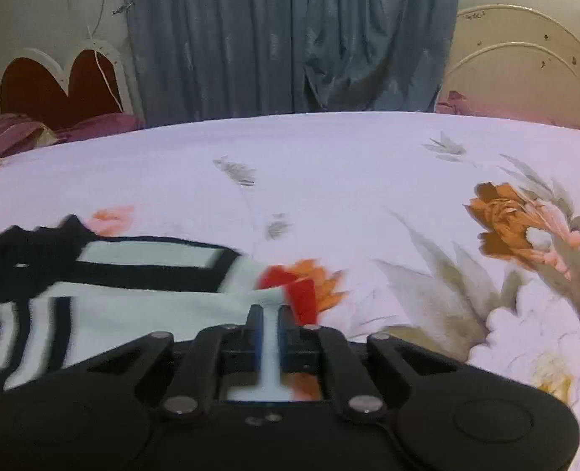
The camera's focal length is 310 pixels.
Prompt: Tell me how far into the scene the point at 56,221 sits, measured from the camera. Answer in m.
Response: Approx. 0.241 m.

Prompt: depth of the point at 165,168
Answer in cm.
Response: Approx. 29.8 cm.

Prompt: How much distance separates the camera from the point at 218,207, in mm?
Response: Approx. 244 mm.

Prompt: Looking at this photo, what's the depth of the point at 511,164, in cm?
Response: Approx. 28.1 cm.

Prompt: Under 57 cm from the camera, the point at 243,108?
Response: No.

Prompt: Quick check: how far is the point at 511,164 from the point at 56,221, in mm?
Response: Approx. 484 mm.

